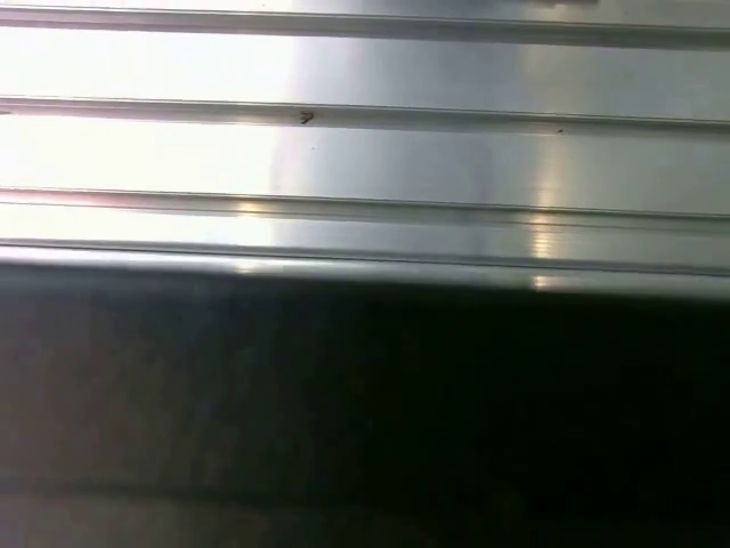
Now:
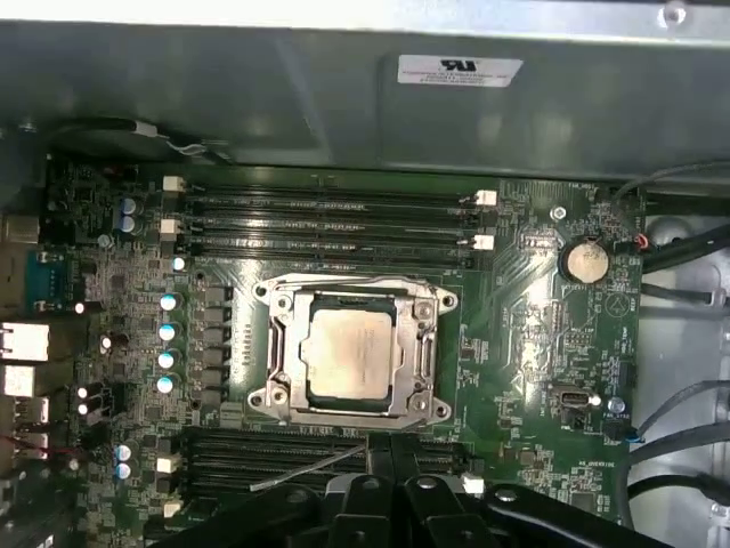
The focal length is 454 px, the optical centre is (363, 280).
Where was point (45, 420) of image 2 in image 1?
out of view
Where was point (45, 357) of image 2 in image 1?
out of view
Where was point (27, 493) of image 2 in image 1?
out of view
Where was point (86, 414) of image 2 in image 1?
out of view
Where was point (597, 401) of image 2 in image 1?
out of view
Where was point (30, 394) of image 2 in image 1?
out of view
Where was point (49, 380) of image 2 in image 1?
out of view
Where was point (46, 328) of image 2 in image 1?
out of view
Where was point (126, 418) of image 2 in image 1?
out of view
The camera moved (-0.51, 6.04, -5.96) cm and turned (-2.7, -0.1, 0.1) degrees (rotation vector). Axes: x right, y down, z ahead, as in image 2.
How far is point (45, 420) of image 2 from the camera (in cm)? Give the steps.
Match in image 1: out of view, so can't triangulate
Estimated depth ≈ 22.1 cm
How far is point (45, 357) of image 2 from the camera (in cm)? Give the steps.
Match in image 1: out of view, so can't triangulate
Estimated depth ≈ 20.6 cm
